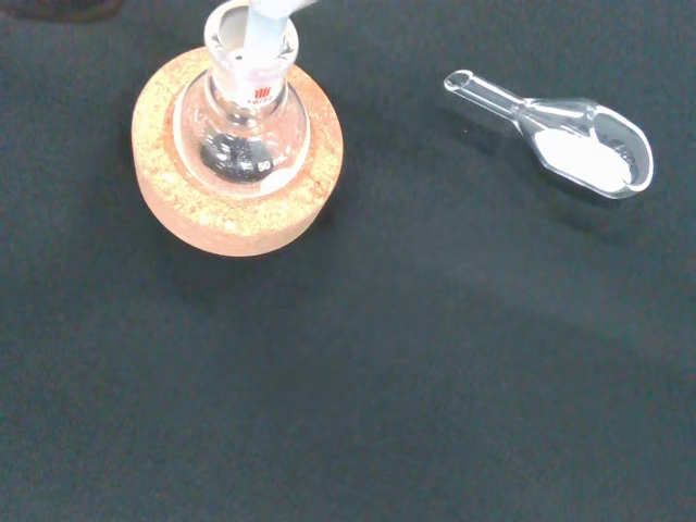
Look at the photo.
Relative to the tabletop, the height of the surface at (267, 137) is 4.5 centimeters.
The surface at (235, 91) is 6.7 centimeters above the tabletop.
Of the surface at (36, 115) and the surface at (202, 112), the surface at (202, 112) is higher.
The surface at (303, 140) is 3.6 centimeters above the tabletop.
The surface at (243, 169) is 3.4 centimeters above the tabletop.
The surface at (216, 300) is 0.0 centimeters above the tabletop.
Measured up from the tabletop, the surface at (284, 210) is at 2.8 centimeters.
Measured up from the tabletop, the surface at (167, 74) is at 2.9 centimeters.
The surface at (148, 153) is 2.8 centimeters above the tabletop.
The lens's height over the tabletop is 25.9 centimeters.
